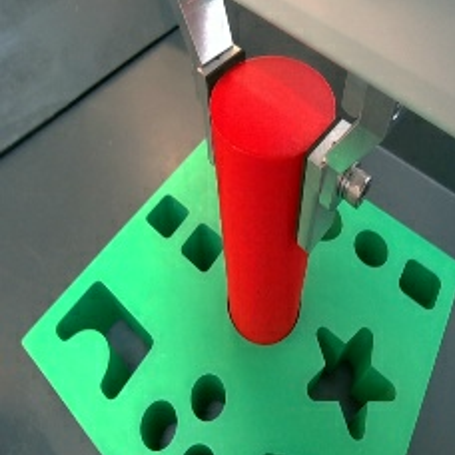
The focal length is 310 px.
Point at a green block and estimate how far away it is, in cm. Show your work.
Location: (378, 298)
Opposite edges: (69, 287), (418, 412)
Size in the image = sqrt((418 - 69)**2 + (412 - 287)**2) = 371 px
Physical size ~ 24.6 cm
Distance from the camera = focal length * physical size / size in the image = 310 * 24.6 / 371 = 20.6 cm
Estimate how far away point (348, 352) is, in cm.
24.2
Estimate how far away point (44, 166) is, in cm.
35.6
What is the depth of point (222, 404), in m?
0.235
